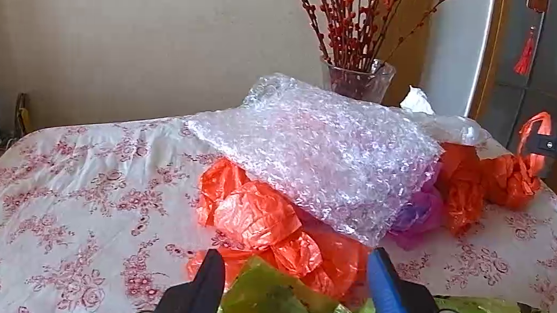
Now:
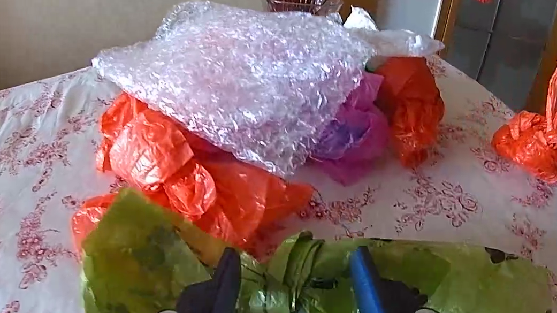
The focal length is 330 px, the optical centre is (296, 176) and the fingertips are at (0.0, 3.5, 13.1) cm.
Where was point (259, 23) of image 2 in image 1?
[345, 111]
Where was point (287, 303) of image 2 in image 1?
out of view
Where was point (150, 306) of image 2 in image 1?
out of view
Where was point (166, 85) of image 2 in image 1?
[273, 162]
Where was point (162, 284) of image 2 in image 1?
out of view
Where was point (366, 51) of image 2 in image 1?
[436, 151]
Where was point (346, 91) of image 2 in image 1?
[420, 182]
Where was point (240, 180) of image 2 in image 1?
[336, 247]
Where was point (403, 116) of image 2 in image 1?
[455, 196]
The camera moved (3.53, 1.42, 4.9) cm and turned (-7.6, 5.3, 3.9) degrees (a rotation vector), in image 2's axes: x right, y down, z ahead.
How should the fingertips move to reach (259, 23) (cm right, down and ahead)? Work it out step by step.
Same point in image 1: (345, 111)
Lens distortion: too large to triangulate
Depth by eye ~ 20.0 cm
Right of the camera ~ -2.5 cm
Down from the camera ~ -10.1 cm
Offset = (right, down, depth) - fingertips = (-2.5, -10.1, 20.0) - (0.0, 3.5, 13.1) = (-2.5, -13.6, 6.9) cm
Between the fingers? no
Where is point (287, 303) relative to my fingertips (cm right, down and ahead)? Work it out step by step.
Same point in image 1: out of view, so can't triangulate
Depth by eye ~ 12.1 cm
Right of the camera ~ -0.4 cm
Down from the camera ~ 4.9 cm
Offset = (right, down, depth) - fingertips = (-0.4, 4.9, 12.1) - (0.0, 3.5, 13.1) = (-0.4, 1.4, -1.0) cm
Between the fingers? maybe
